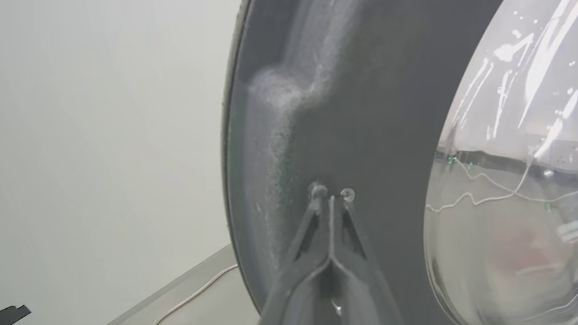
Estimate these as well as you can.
In the real scene, the surface at (97, 316) and the surface at (107, 217) are separated by 26.8 cm, point to point.
The camera is separated from the surface at (156, 293) by 99.3 cm.
From where the picture was taken, the surface at (142, 214) is about 92.5 cm away.
Comparing the surface at (118, 166) and the surface at (173, 280), the smaller distance from the camera belongs to the surface at (118, 166).
